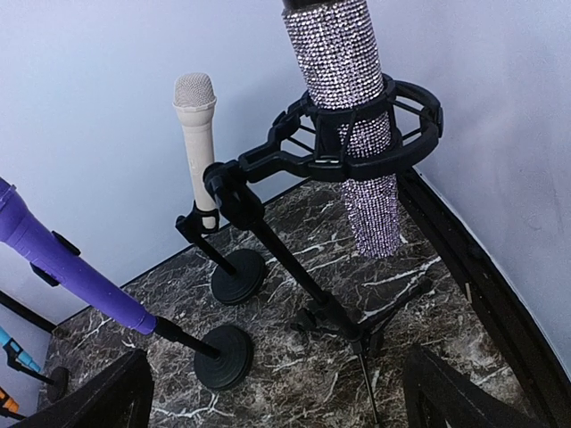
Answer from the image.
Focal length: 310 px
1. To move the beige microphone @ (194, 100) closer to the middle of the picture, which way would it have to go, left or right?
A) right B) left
A
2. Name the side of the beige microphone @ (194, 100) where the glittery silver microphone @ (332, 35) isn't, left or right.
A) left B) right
A
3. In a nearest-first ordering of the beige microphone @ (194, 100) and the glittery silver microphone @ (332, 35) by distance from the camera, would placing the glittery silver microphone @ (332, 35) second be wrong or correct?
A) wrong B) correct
A
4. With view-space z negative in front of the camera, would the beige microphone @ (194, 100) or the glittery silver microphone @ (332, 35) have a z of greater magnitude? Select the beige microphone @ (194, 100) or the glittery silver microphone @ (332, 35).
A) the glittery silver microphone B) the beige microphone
B
